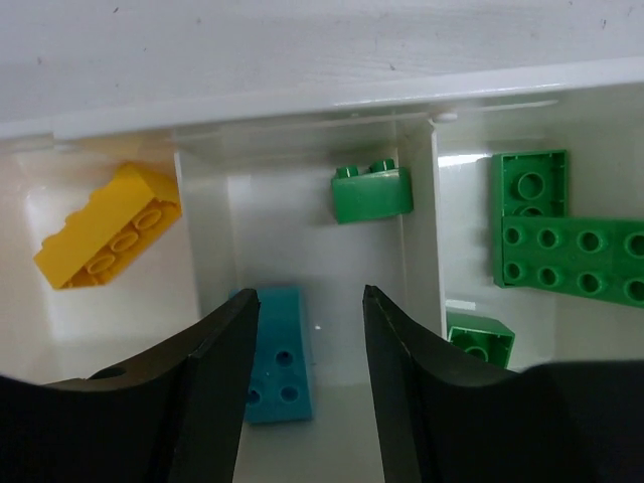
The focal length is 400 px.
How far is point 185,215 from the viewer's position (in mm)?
139

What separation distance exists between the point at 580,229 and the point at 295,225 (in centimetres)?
12.3

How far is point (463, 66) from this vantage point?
0.193m

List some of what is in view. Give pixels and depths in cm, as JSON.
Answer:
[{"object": "green brick", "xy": [372, 192], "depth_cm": 16.8}, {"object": "orange-yellow brick", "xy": [109, 226], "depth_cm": 16.9}, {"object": "cyan brick", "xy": [277, 354], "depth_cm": 16.6}]

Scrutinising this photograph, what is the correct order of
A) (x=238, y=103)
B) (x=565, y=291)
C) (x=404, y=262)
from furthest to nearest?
1. (x=404, y=262)
2. (x=565, y=291)
3. (x=238, y=103)

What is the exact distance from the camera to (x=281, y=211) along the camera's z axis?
0.654ft

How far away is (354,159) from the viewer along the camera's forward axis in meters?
0.195

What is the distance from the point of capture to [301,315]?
0.565ft

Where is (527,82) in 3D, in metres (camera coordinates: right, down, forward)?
(0.056, -0.045, 0.108)

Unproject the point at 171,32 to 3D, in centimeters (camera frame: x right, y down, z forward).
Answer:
(-7.4, -10.3, 19.2)

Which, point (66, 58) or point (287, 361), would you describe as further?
point (66, 58)

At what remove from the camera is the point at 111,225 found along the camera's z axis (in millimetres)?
169

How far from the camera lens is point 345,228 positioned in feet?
0.659

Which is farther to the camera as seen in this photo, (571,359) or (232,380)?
(571,359)

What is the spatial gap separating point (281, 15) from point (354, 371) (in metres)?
0.184

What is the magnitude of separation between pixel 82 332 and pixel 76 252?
6.5 centimetres

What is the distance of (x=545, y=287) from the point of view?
16.2 cm

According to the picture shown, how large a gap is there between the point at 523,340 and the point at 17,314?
10.12 inches
